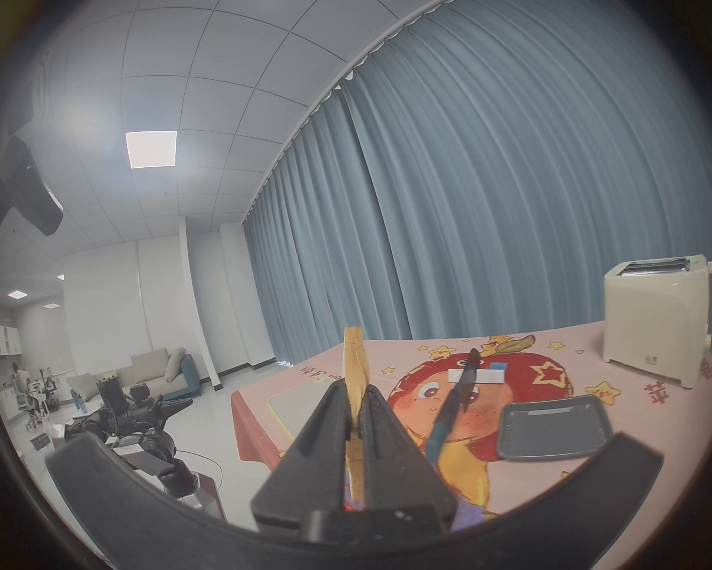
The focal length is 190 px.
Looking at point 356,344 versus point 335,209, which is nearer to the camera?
point 356,344

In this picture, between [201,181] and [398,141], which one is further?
[201,181]

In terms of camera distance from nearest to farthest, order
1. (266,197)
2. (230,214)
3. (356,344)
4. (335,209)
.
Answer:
1. (356,344)
2. (335,209)
3. (266,197)
4. (230,214)

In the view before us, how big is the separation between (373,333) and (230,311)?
124.13 inches

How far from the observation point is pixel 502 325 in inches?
34.02

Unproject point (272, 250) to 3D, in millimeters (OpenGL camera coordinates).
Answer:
(-1195, 490, -2628)

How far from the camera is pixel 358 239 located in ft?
4.65

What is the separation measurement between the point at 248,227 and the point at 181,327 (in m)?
2.24

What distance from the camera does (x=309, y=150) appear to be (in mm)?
1708

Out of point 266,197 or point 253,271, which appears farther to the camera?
point 253,271

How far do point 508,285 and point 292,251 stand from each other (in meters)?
2.10

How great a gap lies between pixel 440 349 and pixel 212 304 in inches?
155.74

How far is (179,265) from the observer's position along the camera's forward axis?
279.8cm

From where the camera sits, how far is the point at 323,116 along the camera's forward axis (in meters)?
1.49

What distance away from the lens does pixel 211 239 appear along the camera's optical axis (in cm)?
332.9

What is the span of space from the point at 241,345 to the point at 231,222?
8.047 feet

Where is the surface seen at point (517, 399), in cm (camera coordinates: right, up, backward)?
(26.6, -19.0, -22.9)

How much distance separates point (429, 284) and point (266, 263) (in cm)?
256.7

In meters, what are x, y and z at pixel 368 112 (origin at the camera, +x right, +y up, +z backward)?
(0.095, 1.319, -1.175)

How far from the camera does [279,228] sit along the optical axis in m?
2.37

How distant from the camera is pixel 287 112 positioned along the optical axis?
150.1cm

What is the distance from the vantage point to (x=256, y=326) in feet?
11.00

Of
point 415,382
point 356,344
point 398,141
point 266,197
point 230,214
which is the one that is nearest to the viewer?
point 356,344
